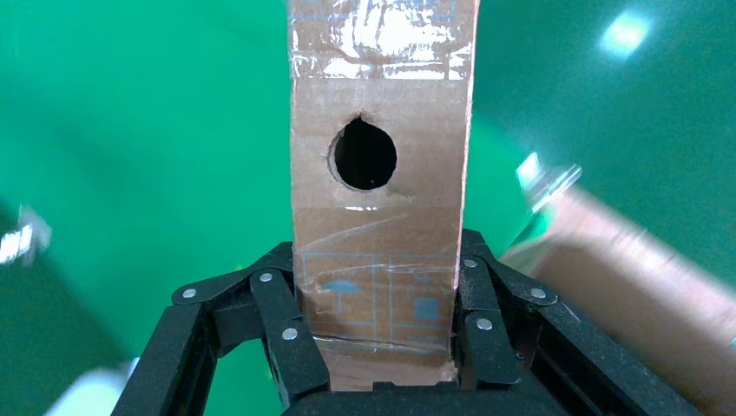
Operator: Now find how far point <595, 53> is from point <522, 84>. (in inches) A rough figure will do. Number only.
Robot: 5
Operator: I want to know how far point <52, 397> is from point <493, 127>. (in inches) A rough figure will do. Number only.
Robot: 31
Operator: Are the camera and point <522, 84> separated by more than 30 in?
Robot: no
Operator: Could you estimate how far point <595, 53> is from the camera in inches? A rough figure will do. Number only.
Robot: 22
